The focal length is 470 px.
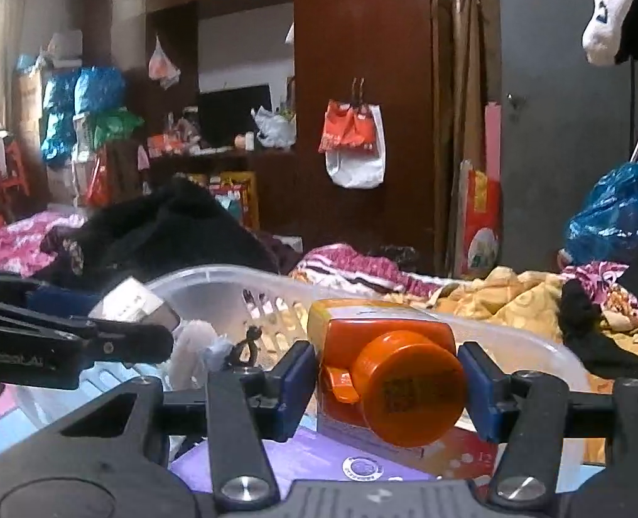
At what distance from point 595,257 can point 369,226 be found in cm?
141.6

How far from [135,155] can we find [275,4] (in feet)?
4.493

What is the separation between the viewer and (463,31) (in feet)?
7.638

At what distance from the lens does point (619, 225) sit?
1.231 m

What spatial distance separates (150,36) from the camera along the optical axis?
2829 millimetres

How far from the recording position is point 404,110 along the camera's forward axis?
226.5cm

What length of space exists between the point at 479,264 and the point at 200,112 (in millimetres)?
2087

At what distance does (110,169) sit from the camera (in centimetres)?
281.2

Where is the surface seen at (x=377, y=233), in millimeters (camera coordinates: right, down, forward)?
(316, -136, 2520)

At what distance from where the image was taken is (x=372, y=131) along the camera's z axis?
7.571 ft

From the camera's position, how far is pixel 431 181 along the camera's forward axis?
231.6 centimetres

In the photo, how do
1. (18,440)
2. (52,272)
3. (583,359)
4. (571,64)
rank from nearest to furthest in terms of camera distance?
(18,440) → (583,359) → (52,272) → (571,64)

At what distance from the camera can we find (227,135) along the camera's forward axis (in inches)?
116.75

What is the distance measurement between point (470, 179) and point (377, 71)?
0.759m

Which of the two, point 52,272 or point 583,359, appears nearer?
point 583,359

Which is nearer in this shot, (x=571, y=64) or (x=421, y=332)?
(x=421, y=332)

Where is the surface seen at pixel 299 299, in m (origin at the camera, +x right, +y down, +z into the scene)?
(-0.013, 0.027, 0.322)

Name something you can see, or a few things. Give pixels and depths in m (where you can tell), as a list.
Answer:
- orange bottle (393, 373): 0.121 m
- purple pack (330, 455)
- basket (242, 279): 0.346 m
- dark wardrobe (355, 72): 2.315 m
